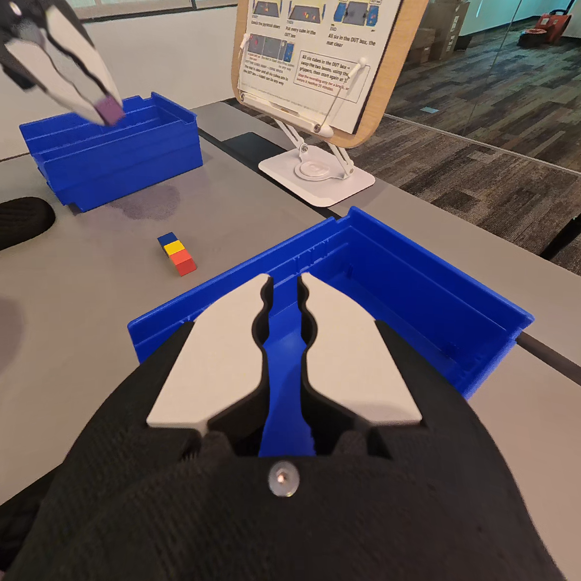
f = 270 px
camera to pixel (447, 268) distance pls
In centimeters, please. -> 27 cm
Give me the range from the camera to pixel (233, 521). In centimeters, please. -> 4 cm
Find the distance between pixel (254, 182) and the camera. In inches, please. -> 22 in
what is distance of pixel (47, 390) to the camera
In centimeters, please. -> 30 cm
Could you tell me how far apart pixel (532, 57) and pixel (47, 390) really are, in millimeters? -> 6506 mm
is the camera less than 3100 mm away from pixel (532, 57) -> No
